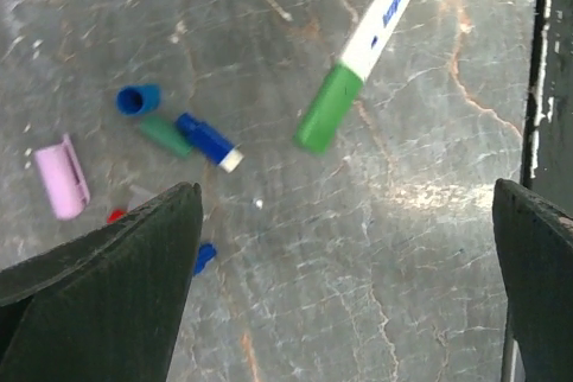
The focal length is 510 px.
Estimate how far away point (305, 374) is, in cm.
31.7
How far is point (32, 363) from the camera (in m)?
0.069
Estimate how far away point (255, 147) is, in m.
0.300
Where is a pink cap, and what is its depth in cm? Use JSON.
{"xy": [56, 158], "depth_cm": 27.0}
